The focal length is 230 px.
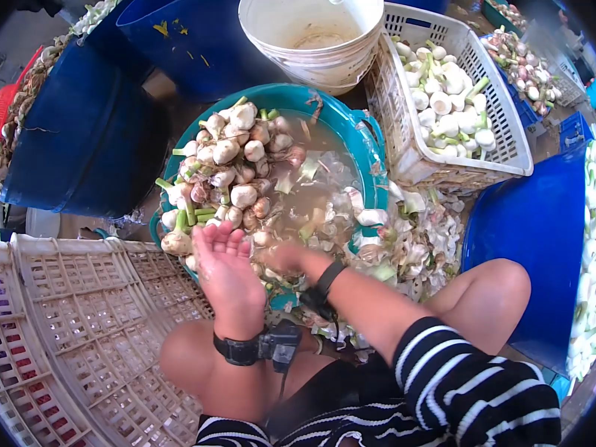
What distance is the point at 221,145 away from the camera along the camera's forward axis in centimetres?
42.7

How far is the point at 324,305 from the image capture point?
0.37 meters

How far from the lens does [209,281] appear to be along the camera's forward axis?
0.726 ft

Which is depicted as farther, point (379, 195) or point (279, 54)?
point (379, 195)

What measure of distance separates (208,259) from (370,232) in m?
0.39

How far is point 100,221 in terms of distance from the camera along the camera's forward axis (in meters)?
0.75

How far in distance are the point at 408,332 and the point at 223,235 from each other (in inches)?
10.40

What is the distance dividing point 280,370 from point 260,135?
0.45 metres

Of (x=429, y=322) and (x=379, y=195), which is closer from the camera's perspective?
(x=429, y=322)

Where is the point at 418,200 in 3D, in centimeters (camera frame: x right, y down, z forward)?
(31.3, -6.0, 53.1)

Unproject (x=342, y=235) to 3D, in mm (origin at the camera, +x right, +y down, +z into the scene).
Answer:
(107, 28, 543)

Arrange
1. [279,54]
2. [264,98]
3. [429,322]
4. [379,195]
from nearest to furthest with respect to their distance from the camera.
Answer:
1. [429,322]
2. [279,54]
3. [379,195]
4. [264,98]

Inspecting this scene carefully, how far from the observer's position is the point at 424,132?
53.5cm

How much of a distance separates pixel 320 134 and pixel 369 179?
0.578 feet

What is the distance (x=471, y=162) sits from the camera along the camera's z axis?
0.34m

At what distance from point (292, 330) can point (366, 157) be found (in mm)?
417

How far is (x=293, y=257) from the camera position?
39.7cm

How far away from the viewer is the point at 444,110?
1.517 feet

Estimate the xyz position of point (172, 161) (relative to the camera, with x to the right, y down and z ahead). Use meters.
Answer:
(-0.333, -0.167, 0.530)

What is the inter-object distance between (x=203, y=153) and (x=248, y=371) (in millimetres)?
417

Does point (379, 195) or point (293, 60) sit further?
point (379, 195)

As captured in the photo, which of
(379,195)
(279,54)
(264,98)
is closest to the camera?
(279,54)

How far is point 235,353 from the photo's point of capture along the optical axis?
0.704 feet
